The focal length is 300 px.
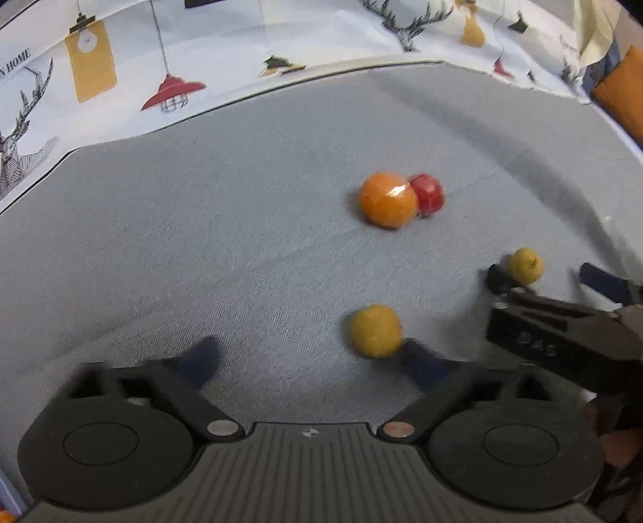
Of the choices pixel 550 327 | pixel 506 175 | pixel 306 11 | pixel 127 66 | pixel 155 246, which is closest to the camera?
pixel 550 327

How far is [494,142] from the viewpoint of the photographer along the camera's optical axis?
243 millimetres

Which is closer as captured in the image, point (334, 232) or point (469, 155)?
point (334, 232)

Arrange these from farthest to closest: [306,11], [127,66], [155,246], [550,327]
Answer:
[306,11]
[127,66]
[155,246]
[550,327]

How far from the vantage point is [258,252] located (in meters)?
0.173

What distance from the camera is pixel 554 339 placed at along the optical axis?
0.098 metres

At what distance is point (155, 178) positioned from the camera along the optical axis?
206 mm

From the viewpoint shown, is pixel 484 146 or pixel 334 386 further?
pixel 484 146

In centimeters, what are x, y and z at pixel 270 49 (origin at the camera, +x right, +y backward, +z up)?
(-5.5, -30.8, 28.2)

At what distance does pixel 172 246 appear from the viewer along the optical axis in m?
0.173

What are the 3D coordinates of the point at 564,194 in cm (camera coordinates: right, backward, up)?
(24.3, -20.6, 7.1)

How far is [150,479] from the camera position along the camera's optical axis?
37 mm

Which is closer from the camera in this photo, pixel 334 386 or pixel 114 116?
pixel 334 386

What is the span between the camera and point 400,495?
0.038 meters

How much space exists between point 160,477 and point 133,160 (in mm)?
259

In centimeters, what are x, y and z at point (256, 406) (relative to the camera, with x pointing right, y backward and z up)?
(-2.7, -12.9, -6.5)

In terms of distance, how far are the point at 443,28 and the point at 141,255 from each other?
0.538 meters

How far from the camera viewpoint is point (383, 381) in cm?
13.7

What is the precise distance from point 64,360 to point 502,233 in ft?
1.015

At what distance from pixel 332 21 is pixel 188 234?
1.194 ft

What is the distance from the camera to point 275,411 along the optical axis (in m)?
0.128

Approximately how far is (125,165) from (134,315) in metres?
0.147

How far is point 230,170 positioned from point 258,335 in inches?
5.04
